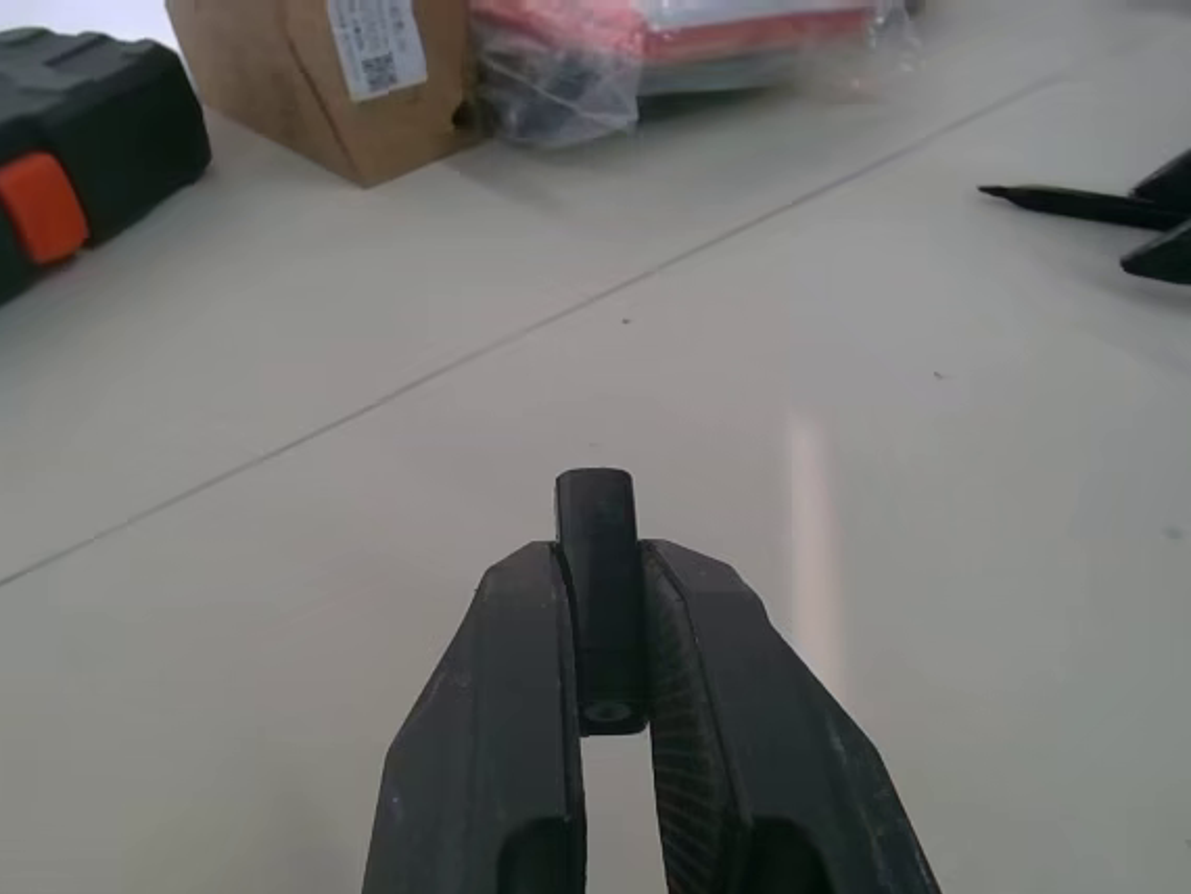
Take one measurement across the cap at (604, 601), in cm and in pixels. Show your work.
True span: about 3.1 cm
Opposite edges: (588, 468), (621, 733)
Span in pixels = sqrt((621 - 588)^2 + (733 - 468)^2) = 267 px
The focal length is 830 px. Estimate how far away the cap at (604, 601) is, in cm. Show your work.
Depth = focal length * true span / span in pixels = 830 * 3.1 / 267 = 9.6 cm
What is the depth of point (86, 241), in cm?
39.7
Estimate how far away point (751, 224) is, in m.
0.359
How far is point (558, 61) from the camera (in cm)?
38.6
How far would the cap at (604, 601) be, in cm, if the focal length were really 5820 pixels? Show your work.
Depth = focal length * true span / span in pixels = 5820 * 3.1 / 267 = 67.6 cm
